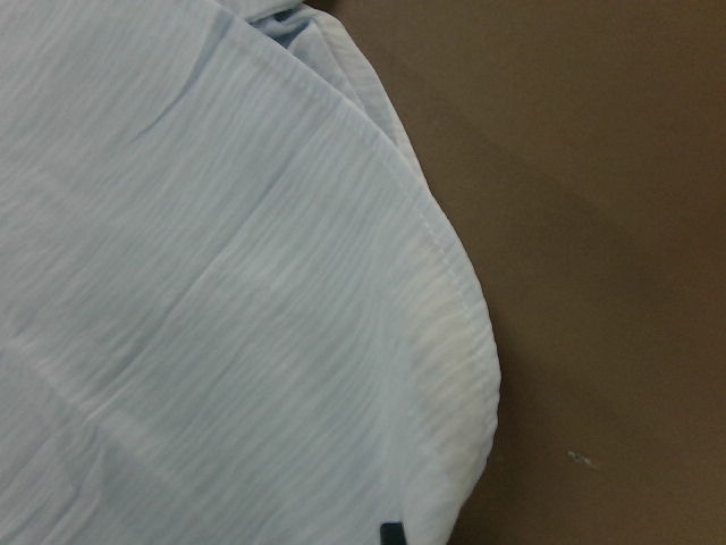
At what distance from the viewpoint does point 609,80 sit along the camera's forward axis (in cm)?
18.9

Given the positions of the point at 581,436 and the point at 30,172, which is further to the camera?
the point at 30,172

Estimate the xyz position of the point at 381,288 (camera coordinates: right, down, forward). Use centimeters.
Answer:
(0.6, 0.6, 18.8)

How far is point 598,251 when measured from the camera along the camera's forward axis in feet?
0.605

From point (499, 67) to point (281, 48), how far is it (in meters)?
0.085

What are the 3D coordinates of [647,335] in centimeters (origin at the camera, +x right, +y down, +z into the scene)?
(9.7, 2.2, 18.0)

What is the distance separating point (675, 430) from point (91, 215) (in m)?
0.231

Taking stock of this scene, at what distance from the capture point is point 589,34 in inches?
7.54

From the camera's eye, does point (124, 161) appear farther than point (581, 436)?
Yes

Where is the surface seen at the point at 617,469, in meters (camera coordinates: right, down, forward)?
(0.086, 0.067, 0.178)

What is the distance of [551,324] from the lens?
18.5 centimetres

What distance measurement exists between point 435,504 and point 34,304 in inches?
6.83

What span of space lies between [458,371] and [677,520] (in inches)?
3.58

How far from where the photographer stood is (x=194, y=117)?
210 millimetres

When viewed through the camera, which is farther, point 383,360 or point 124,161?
point 124,161

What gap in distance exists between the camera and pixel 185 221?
20.6cm

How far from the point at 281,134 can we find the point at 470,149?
0.072 m

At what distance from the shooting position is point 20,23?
22.4 centimetres

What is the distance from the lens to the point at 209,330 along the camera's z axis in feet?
0.657

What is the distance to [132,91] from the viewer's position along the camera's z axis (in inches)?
8.45
